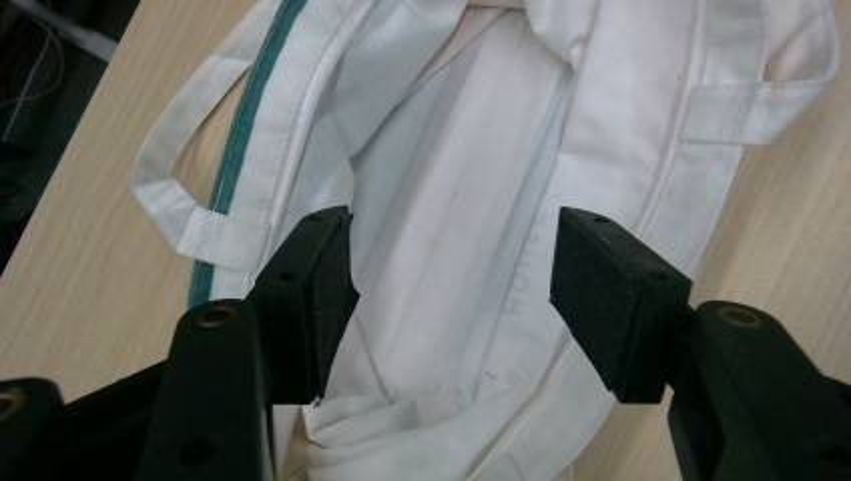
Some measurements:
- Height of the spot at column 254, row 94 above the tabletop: 9.2 cm
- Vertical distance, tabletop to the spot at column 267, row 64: 9.2 cm
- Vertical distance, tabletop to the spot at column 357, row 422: 3.3 cm
